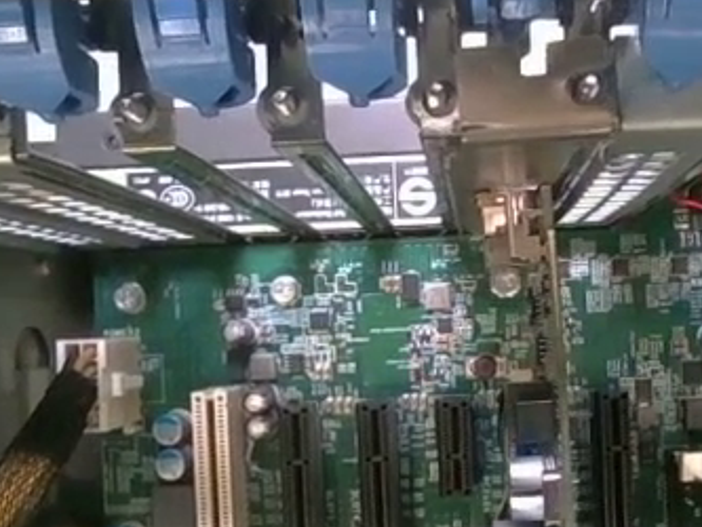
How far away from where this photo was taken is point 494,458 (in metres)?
0.21

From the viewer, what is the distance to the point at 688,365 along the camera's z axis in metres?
0.21

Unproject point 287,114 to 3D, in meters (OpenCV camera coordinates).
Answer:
(-0.008, -0.020, 0.116)

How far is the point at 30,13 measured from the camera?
0.348 ft

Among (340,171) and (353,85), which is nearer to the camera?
(353,85)

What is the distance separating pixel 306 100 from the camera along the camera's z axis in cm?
11.5

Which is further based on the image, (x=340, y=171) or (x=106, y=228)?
(x=106, y=228)

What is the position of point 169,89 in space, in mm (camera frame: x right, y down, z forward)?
(-22, -21, 109)

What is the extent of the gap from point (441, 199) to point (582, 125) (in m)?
0.06

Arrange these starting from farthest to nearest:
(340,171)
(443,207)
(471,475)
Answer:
(471,475) > (443,207) > (340,171)

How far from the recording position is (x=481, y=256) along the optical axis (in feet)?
0.71

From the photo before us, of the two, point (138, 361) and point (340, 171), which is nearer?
point (340, 171)

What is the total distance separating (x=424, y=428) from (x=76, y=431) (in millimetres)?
87

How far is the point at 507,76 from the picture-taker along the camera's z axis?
0.11 metres

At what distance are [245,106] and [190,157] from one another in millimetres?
15

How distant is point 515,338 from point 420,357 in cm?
2.6

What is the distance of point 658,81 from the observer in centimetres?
10.8

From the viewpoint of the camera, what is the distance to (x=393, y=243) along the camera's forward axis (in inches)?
8.76

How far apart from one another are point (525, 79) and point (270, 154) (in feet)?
0.13

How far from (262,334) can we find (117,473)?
54mm

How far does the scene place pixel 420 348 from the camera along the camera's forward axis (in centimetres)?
21.9

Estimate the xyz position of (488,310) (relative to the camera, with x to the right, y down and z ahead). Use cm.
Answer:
(3.6, 1.3, 21.7)

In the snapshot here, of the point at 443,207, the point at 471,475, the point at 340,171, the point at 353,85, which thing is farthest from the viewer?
the point at 471,475
